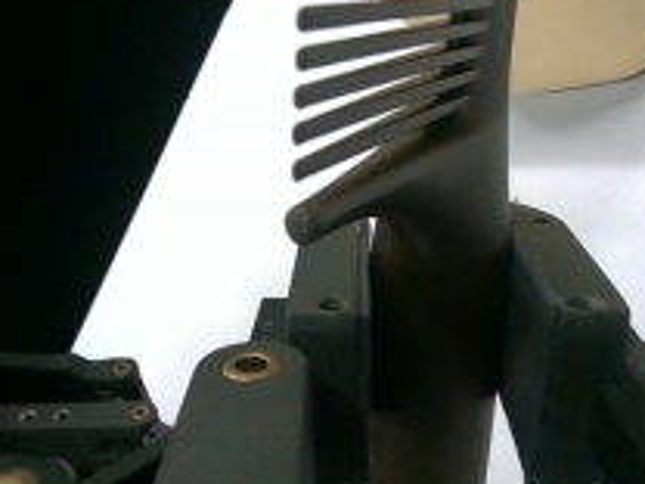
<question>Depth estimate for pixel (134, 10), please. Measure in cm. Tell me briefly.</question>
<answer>Pixel (134, 10) appears at a camera distance of 122.7 cm.</answer>
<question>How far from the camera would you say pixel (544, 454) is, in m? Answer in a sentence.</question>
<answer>Seen from the camera, pixel (544, 454) lies at a depth of 0.080 m.</answer>
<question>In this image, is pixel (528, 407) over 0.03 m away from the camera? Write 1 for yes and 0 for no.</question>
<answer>1</answer>
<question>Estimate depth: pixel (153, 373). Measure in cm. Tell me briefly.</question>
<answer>The distance between the lens and pixel (153, 373) is 40.5 cm.</answer>
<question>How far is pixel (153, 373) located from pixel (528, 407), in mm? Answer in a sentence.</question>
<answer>Taking depth into account, pixel (153, 373) and pixel (528, 407) are 351 mm apart.</answer>
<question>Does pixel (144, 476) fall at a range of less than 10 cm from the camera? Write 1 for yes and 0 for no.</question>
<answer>1</answer>
